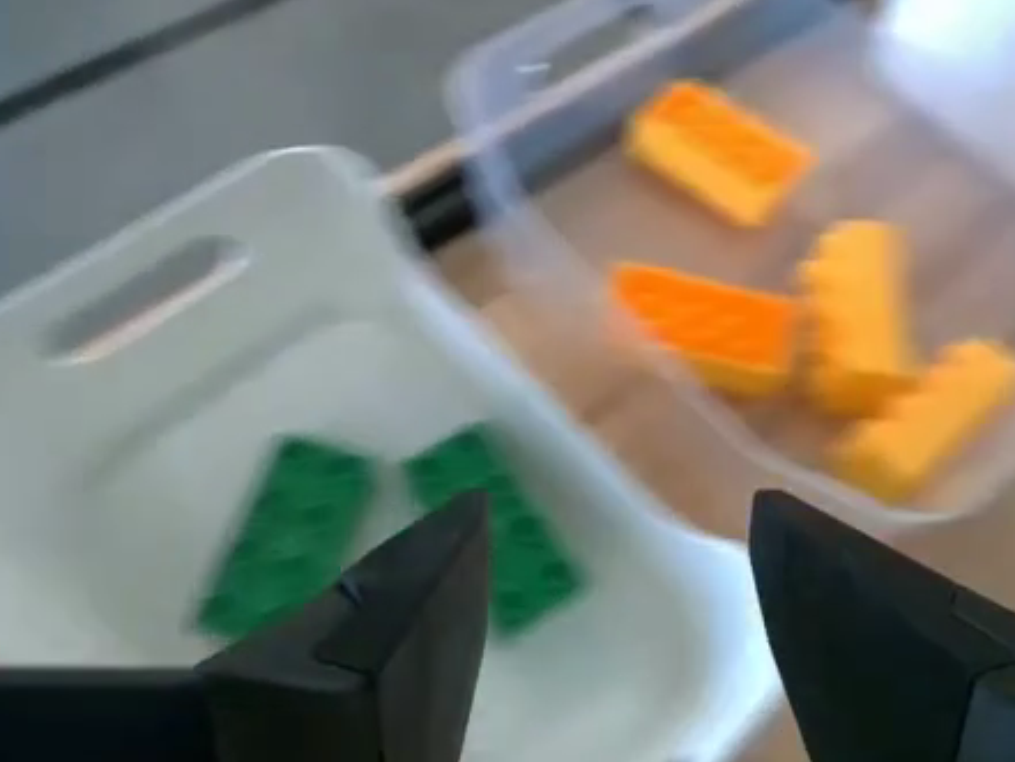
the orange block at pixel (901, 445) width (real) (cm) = 2.4
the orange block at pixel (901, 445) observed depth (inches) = 9.4
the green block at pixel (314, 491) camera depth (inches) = 9.3
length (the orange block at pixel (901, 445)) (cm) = 6.9
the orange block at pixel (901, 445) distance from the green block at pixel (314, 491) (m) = 0.188
